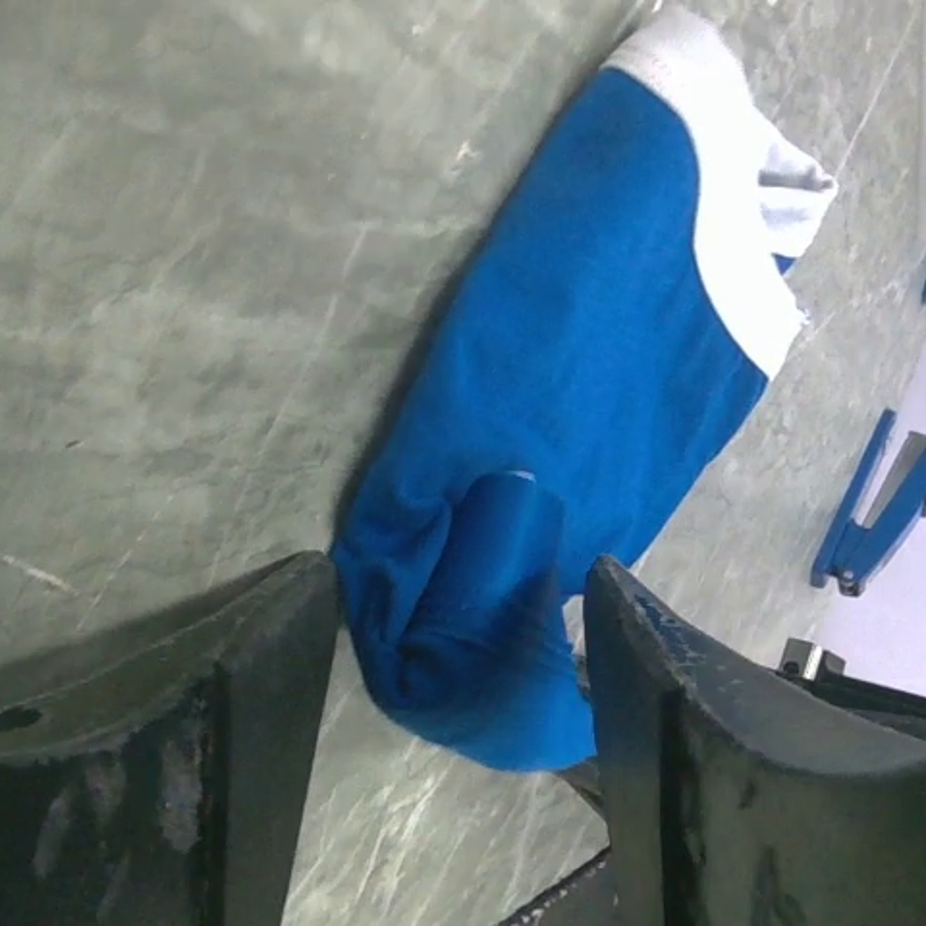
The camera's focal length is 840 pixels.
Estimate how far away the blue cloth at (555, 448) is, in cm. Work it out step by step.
Physical size ≈ 12.4 cm
Edge pixels: (420, 736), (693, 157)
Apparent size = √((693 - 420)² + (736 - 157)²) = 640 px
Depth = focal length × physical size / apparent size = 840 × 12.4 / 640 = 16.3 cm
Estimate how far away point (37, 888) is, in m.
0.06
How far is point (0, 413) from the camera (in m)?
0.10
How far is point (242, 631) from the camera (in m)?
0.10
